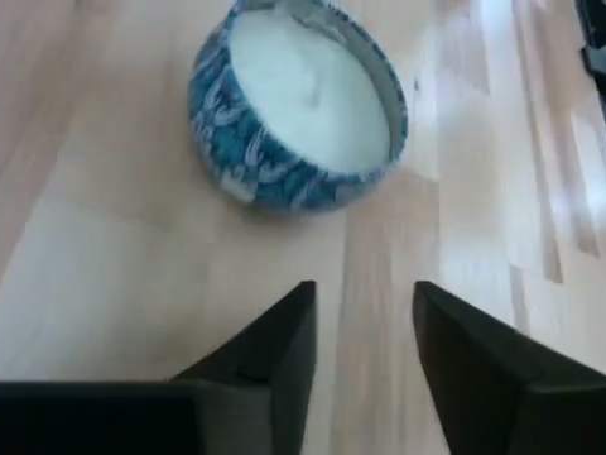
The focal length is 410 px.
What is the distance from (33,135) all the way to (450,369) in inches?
4.50

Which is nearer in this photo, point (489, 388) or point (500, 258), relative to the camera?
point (489, 388)

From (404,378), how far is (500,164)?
0.146 m

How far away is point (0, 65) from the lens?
0.111 m

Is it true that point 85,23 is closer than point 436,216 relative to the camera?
Yes

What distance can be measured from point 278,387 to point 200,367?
1.3 centimetres

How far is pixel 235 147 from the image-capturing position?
0.345 feet

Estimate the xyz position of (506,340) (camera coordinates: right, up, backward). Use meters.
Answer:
(0.036, -0.020, -0.069)

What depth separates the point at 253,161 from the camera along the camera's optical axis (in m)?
0.106

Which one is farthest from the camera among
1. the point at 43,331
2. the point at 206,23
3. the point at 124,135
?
the point at 206,23

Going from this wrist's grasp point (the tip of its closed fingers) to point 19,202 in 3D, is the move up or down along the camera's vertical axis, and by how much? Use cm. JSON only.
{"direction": "up", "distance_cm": 2.6}

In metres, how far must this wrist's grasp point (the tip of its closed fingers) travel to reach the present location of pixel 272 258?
0.037

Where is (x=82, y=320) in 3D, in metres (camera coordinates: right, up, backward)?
(-0.051, -0.022, -0.099)

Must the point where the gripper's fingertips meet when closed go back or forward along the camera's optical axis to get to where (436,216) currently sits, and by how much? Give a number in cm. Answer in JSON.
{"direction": "forward", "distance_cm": 7.2}

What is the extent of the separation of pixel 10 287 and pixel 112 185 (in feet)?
0.113

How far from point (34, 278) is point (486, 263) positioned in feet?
0.568

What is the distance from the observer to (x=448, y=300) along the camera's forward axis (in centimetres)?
9.0

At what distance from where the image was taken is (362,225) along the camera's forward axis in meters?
0.157

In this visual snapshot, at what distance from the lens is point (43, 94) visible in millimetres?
113

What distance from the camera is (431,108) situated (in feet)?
0.691

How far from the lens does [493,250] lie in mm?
192

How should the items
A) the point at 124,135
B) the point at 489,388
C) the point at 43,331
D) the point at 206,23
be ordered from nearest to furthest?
the point at 489,388, the point at 43,331, the point at 124,135, the point at 206,23

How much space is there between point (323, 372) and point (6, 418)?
98 millimetres

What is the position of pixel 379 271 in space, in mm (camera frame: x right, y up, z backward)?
(29, -16, -152)

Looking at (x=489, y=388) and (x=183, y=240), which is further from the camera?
(x=183, y=240)

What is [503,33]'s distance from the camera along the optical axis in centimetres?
29.4

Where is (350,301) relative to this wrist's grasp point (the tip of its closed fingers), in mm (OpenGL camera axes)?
(-1, -5, -32)
